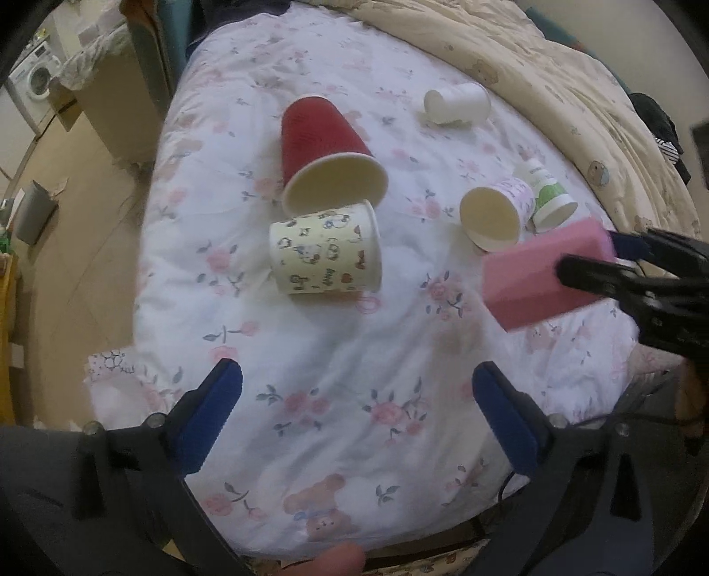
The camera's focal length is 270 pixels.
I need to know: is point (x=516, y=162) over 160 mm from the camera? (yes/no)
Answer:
yes
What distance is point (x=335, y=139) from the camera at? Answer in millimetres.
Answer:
181 mm
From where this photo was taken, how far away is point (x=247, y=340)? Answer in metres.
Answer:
0.186 m
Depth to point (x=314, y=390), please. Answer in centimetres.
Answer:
18.7 cm
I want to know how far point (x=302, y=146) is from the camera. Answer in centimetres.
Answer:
18.4 cm
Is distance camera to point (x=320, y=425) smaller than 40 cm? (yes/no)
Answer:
yes
